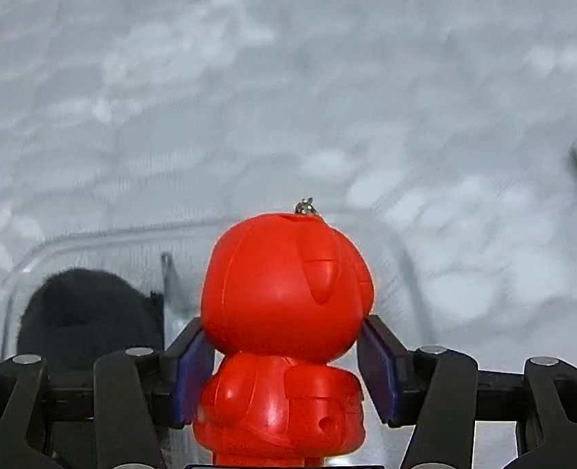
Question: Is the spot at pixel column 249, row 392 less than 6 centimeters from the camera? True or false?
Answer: false

